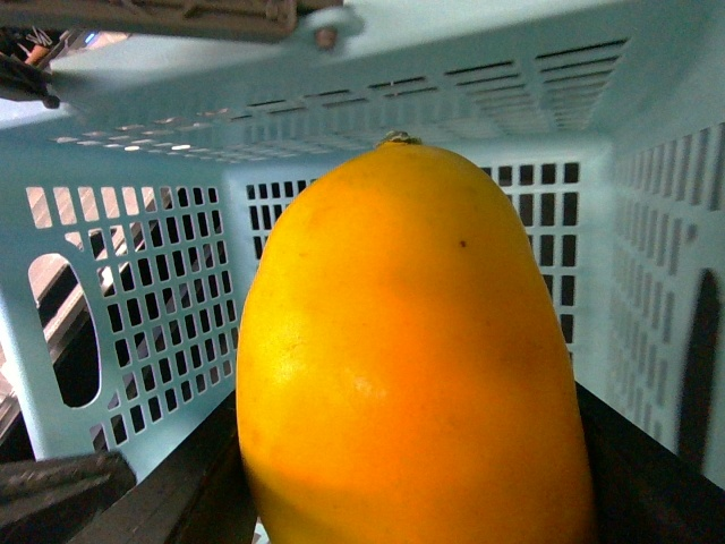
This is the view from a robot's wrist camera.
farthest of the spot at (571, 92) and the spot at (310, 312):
the spot at (571, 92)
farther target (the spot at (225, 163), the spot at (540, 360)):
the spot at (225, 163)
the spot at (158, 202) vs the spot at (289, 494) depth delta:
27.1 centimeters
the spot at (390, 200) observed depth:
7.0 centimeters
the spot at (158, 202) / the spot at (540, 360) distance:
33.2 centimeters
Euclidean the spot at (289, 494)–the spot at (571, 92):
17.3 centimeters
